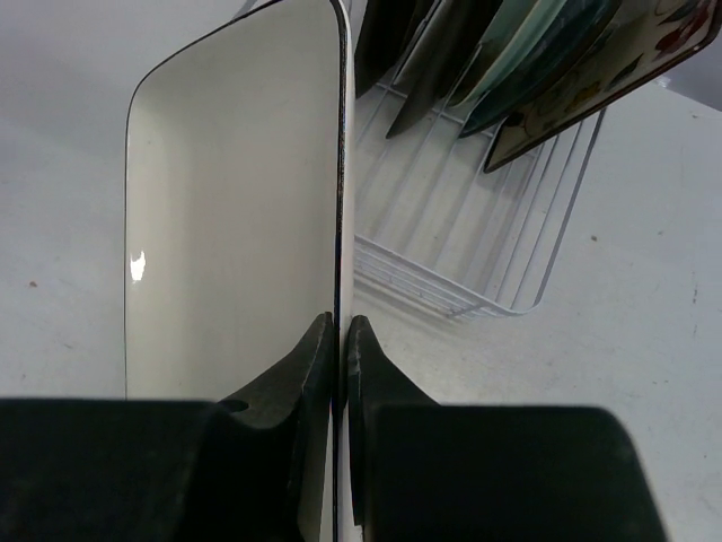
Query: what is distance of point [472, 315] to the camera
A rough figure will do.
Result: about 41 cm
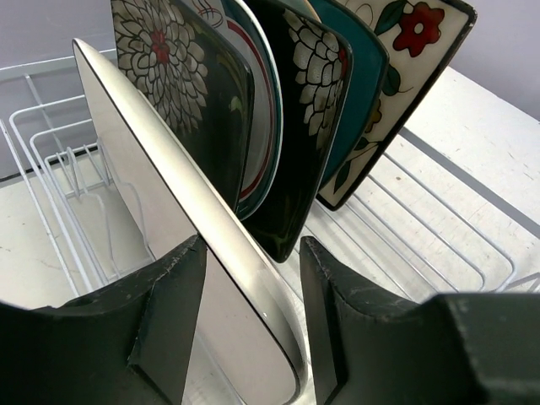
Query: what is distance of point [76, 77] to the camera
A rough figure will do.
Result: about 34 cm
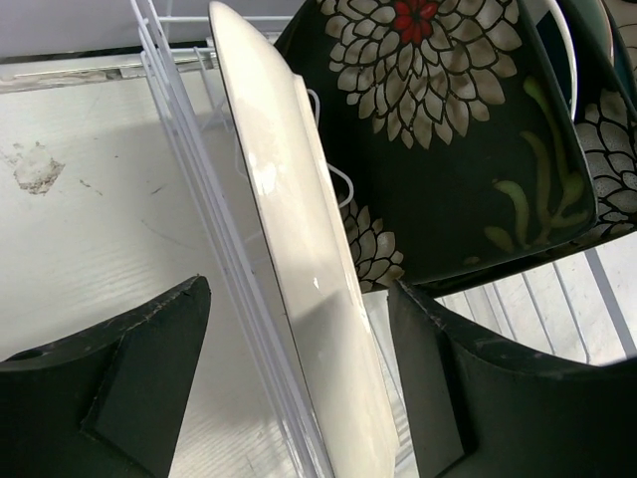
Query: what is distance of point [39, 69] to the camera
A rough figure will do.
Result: about 25 cm
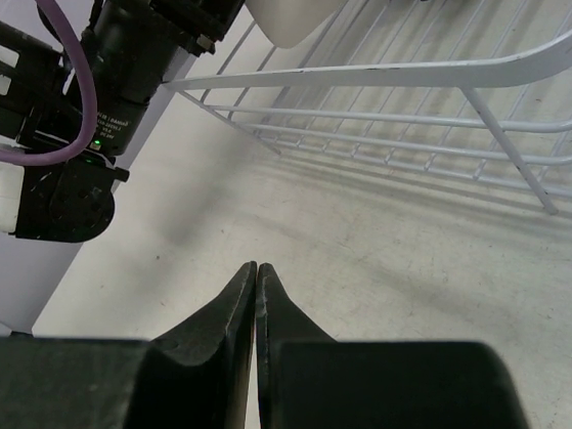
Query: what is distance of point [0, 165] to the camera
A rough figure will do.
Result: about 27 cm
